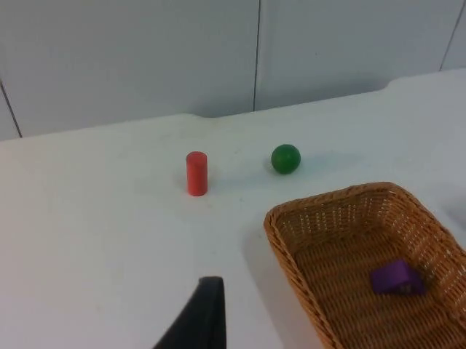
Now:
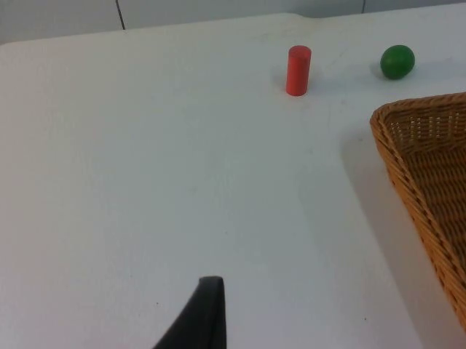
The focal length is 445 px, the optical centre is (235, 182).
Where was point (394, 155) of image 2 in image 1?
[286, 257]
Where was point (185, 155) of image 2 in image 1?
[88, 270]
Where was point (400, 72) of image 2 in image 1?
[288, 168]
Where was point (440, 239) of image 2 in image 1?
[332, 340]
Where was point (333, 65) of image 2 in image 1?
[230, 163]
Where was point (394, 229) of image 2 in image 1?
[296, 326]
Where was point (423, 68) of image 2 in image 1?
[309, 162]
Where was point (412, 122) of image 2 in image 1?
[302, 219]
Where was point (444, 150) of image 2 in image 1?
[333, 241]
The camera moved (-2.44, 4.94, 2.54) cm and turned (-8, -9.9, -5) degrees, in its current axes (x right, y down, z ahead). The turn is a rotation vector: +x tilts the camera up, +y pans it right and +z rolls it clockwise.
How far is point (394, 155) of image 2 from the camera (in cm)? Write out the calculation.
Same point in image 1: (286, 257)
Lens distortion: small
Without the rotation = (286, 257) rotated by (8, 9.9, 5) degrees = (361, 203)
Parallax in y = 203 - 155 = 48 px
Pixels from centre = 203 - 182 = 21 px
Depth = (focal length * move down - pixels from centre * move ahead) / parallax = (445 * 4.94 - 21 * 2.54) / 48 = (2198.3 - 53.34) / 48 = 2144.96 / 48 = 44.7 cm
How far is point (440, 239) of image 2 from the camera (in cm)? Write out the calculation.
Same point in image 1: (332, 340)
Lens distortion: small
Without the rotation = (332, 340) rotated by (8, 9.9, 5) degrees = (399, 290)
Parallax in y = 290 - 239 = 51 px
Pixels from centre = 290 - 182 = 108 px
Depth = (focal length * move down - pixels from centre * move ahead) / parallax = (445 * 4.94 - 108 * 2.54) / 51 = (2198.3 - 274.32) / 51 = 1923.98 / 51 = 37.7 cm
